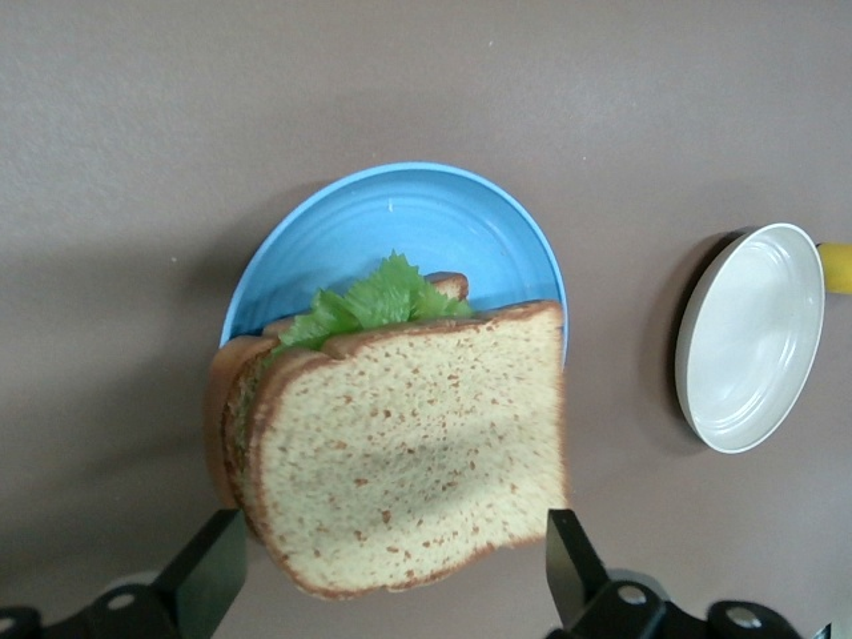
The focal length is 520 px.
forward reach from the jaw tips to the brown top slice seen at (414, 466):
1.8in.
